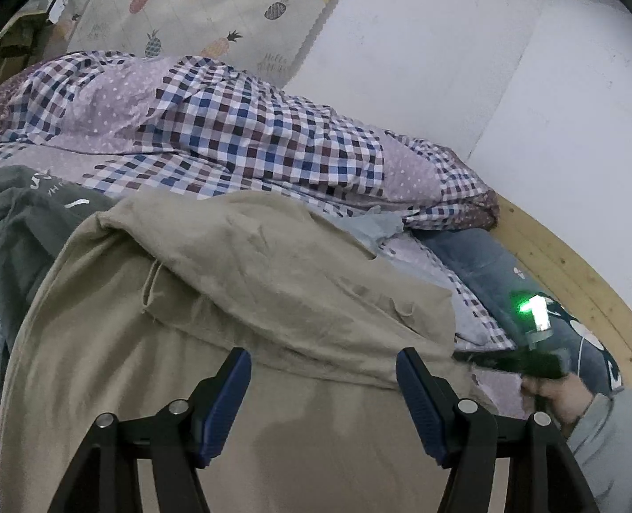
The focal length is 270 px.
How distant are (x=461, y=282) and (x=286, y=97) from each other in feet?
2.833

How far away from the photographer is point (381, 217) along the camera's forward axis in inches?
30.48

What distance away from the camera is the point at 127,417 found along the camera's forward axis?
0.349ft

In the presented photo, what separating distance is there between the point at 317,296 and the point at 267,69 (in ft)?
3.363

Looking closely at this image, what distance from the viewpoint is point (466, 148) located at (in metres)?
1.320

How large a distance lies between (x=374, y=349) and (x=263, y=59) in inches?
43.39

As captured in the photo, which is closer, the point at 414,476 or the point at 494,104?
the point at 414,476

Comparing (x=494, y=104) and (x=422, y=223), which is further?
(x=494, y=104)

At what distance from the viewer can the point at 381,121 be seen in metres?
1.133

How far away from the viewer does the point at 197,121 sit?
0.529 meters

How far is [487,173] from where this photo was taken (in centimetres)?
124.2

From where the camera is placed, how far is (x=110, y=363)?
11.4 cm

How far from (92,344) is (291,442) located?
148 mm

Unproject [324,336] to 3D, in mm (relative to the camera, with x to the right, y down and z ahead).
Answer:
(8, 76, 252)

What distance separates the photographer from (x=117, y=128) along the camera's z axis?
43.1 centimetres

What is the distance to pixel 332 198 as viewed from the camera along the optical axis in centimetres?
74.3

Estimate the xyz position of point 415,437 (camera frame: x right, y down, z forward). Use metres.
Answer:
(0.099, 0.177, 0.214)

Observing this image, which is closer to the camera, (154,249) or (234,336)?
(154,249)

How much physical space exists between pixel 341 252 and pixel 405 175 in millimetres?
529

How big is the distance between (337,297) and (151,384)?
21.8 cm

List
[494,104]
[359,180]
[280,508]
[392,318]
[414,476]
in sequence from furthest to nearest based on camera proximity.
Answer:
[494,104] → [359,180] → [392,318] → [414,476] → [280,508]

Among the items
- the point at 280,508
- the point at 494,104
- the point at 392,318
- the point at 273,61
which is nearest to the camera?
the point at 280,508

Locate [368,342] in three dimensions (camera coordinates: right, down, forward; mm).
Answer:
(58, 95, 287)
